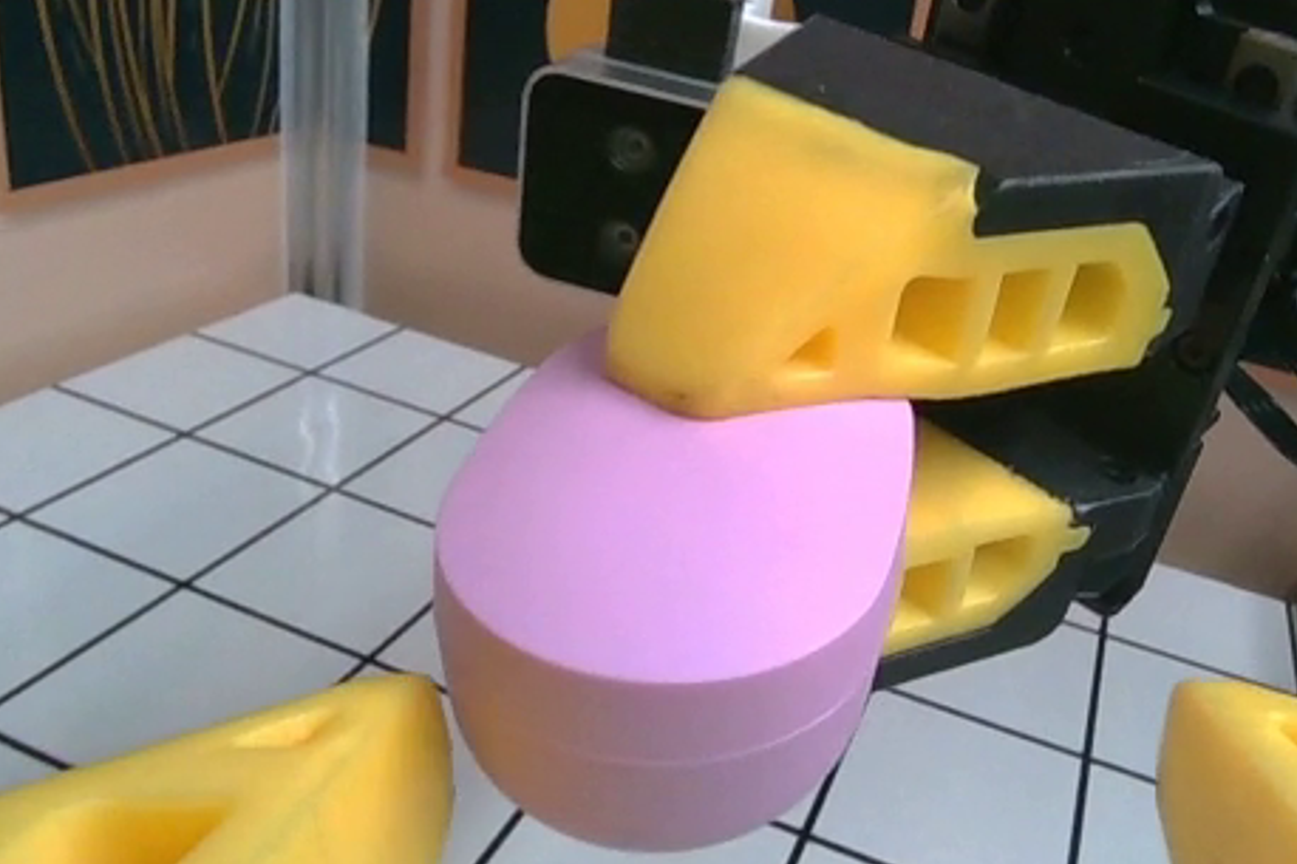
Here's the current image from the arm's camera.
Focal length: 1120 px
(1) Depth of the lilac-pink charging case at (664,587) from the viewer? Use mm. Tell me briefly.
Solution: The z-distance from the camera to the lilac-pink charging case at (664,587) is 90 mm.
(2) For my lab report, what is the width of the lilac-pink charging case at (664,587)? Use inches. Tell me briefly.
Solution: The physical width of the lilac-pink charging case at (664,587) comes out to 1.5 in.
